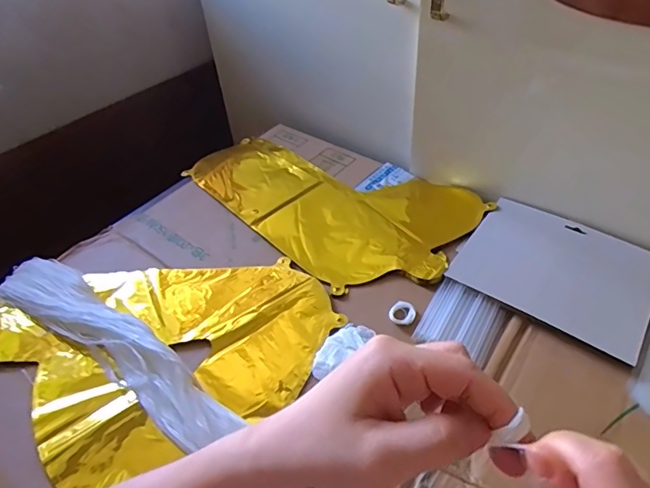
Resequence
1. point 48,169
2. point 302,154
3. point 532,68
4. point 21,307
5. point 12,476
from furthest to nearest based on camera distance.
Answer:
point 48,169 > point 302,154 > point 532,68 > point 21,307 > point 12,476

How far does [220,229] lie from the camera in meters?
0.60

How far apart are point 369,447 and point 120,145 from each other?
38.44 inches

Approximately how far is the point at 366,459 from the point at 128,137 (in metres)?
0.98

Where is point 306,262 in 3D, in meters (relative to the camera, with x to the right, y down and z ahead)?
(-0.020, 0.021, 0.559)

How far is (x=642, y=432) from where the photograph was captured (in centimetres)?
40.3

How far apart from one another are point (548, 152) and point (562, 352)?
29.0 cm

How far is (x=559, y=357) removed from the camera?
45.8 cm

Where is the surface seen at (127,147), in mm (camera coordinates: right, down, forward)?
(-423, -210, 1025)

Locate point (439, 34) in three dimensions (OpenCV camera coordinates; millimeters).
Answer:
(140, -255, 552)

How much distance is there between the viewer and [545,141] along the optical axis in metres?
0.64

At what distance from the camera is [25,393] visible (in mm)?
473

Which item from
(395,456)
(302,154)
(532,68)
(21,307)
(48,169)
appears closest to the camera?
(395,456)

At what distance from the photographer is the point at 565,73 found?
61.4 centimetres

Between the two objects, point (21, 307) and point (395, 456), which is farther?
point (21, 307)

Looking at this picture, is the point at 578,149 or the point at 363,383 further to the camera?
the point at 578,149

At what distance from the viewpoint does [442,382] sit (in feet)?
0.68

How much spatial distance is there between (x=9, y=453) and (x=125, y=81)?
37.02 inches

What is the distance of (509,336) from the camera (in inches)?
18.69

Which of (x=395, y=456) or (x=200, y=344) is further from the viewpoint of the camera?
(x=200, y=344)

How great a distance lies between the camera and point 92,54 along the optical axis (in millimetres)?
1016

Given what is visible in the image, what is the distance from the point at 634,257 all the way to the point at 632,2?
0.908 feet

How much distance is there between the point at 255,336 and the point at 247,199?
0.23m
